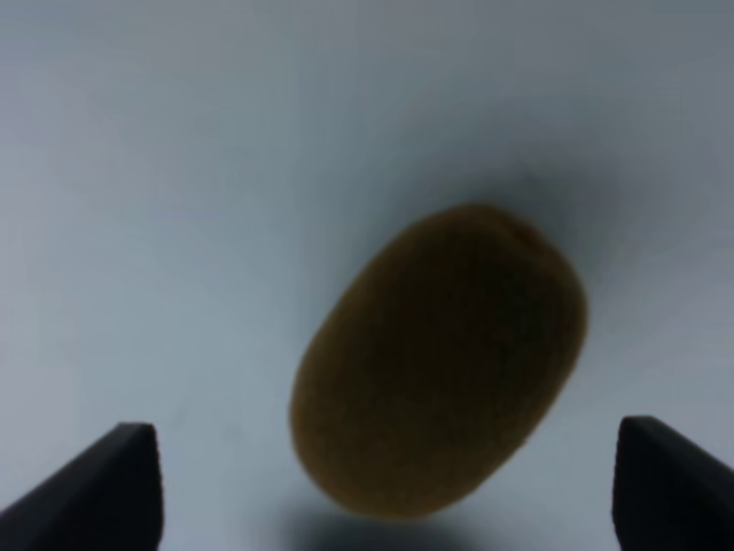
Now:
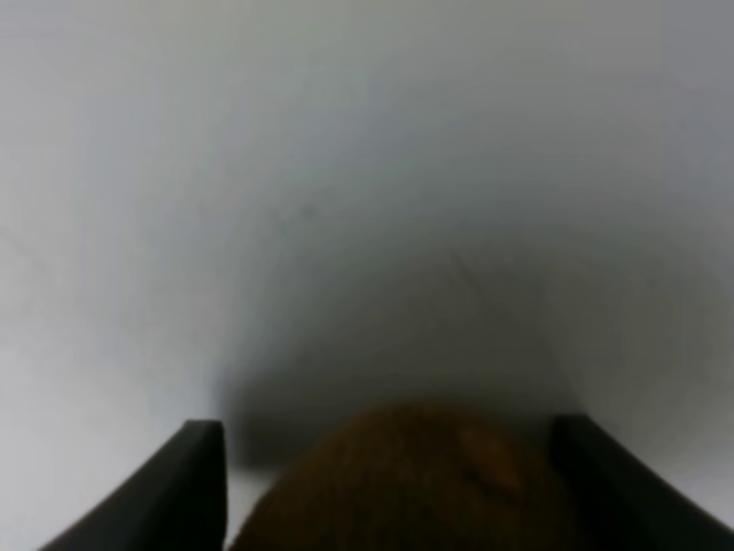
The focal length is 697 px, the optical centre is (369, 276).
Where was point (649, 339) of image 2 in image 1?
[638, 227]
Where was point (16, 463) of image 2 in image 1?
[204, 296]
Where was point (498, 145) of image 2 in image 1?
[543, 89]
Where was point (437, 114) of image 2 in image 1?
[505, 67]
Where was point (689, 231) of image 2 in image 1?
[667, 152]
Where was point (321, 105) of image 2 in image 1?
[432, 57]
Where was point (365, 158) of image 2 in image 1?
[456, 94]
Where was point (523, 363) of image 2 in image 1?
[552, 240]
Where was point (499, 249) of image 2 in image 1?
[540, 159]
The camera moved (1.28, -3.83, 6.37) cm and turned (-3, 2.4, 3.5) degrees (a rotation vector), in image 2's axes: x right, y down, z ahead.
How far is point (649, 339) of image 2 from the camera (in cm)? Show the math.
Same point in image 1: (638, 227)
Lens distortion: small
With the camera's turn undone = (638, 227) rotated by (3, -2.4, -3.5) degrees = (602, 176)
Parallax in y = 176 - 339 = -163 px
Pixels from centre = 176 - 276 = -100 px
Depth = (focal length * move down - pixels from centre * move ahead) / parallax = (697 * (-3.83) - (-100) * 6.37) / (-163) = (-2669.51 - (-637)) / (-163) = -2032.51 / (-163) = 12.5 cm
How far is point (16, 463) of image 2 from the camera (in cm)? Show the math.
Same point in image 1: (204, 296)
Lens distortion: small
With the camera's turn undone = (204, 296) rotated by (3, -2.4, -3.5) degrees = (173, 271)
Parallax in y = 271 - 463 = -192 px
Pixels from centre = 271 - 276 = -5 px
Depth = (focal length * move down - pixels from centre * move ahead) / parallax = (697 * (-3.83) - (-5) * 6.37) / (-192) = (-2669.51 - (-31.85)) / (-192) = -2637.66 / (-192) = 13.7 cm
